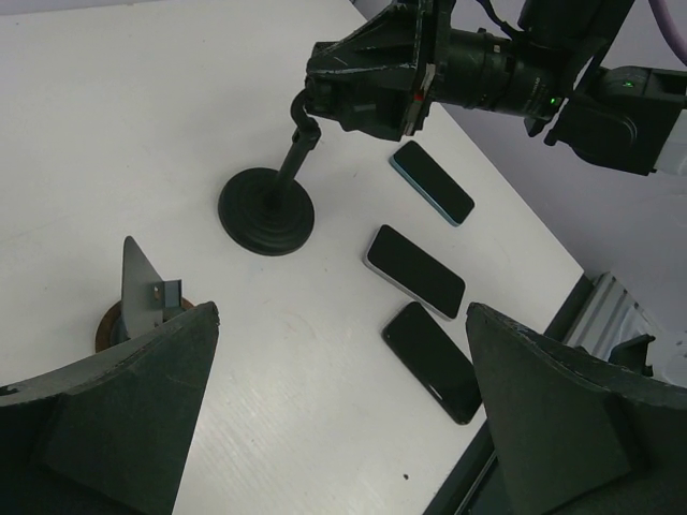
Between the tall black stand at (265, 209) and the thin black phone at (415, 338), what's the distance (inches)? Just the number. 9.2
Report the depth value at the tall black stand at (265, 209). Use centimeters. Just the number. 47.6
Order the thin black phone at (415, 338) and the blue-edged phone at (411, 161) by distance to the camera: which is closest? thin black phone
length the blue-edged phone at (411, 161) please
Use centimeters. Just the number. 14.5
